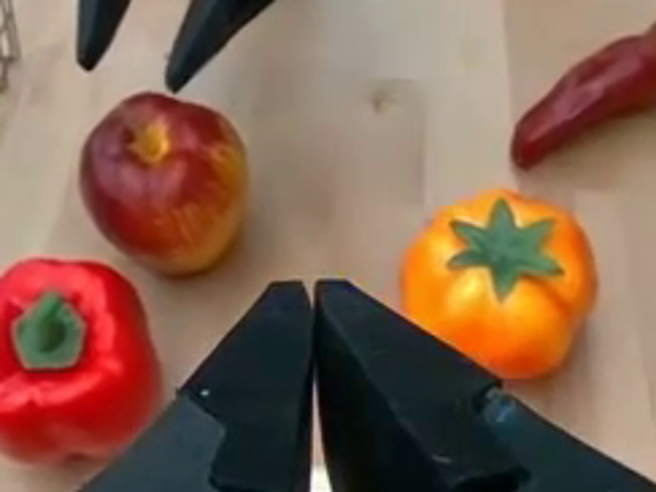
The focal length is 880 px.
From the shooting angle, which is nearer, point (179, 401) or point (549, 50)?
point (179, 401)

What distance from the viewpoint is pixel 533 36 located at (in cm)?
52.5

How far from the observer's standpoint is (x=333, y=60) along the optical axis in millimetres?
515

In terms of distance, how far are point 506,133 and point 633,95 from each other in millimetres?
67

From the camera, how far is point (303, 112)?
48.9 cm

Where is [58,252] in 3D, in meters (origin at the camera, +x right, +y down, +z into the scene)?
(-0.138, 0.003, 0.434)

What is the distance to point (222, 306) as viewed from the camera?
1.362ft

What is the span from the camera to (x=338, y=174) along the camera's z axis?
1.517 feet

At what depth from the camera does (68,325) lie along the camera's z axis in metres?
0.33

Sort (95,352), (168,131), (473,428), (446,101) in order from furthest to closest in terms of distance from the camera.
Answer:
(446,101), (168,131), (95,352), (473,428)

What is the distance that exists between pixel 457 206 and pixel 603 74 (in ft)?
0.47

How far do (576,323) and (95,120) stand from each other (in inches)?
11.04

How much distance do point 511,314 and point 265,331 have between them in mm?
272

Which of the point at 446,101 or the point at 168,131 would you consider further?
the point at 446,101

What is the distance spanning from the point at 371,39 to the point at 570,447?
0.48m

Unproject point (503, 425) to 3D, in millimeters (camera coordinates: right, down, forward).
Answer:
(13, 14, 72)

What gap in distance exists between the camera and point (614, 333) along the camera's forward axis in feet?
1.34

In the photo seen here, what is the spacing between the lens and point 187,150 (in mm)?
371

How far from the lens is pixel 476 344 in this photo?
0.36m

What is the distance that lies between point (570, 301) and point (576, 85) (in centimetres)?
15.5

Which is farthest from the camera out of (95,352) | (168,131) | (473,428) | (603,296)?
(603,296)

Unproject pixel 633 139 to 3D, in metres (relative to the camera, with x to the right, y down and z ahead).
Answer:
(0.160, -0.058, 0.482)

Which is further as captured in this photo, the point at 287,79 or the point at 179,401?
the point at 287,79
